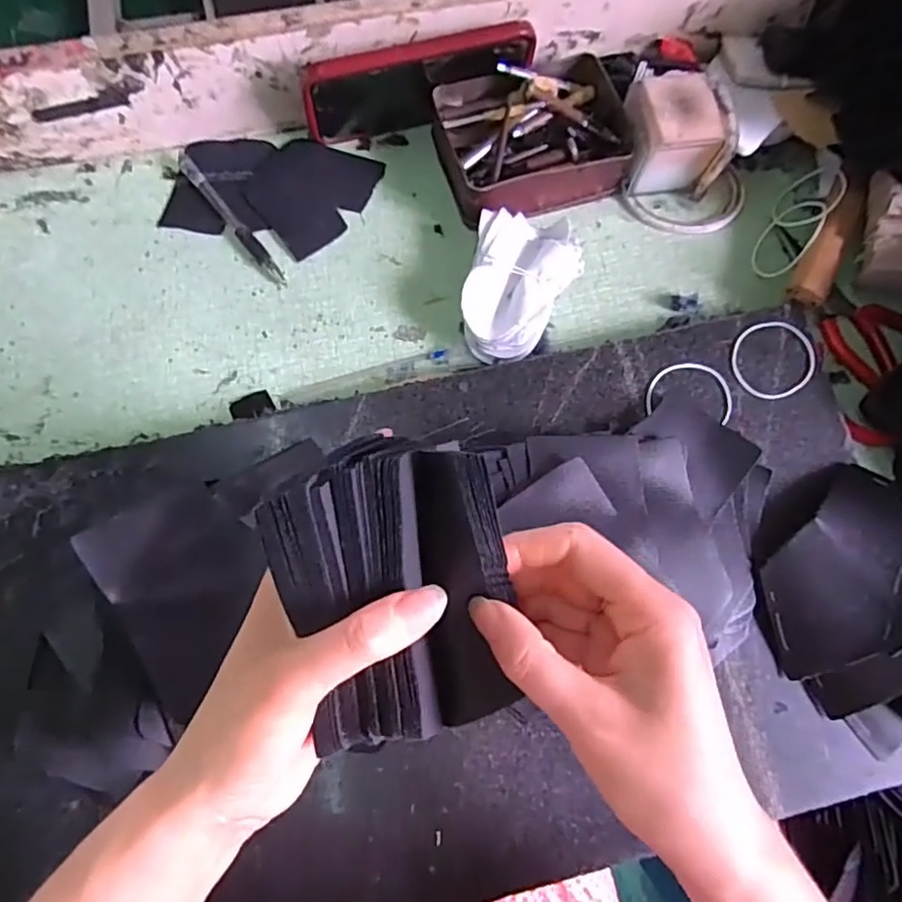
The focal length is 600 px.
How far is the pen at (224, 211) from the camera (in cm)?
43.2
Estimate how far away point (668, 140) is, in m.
0.403
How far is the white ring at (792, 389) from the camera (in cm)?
40.3
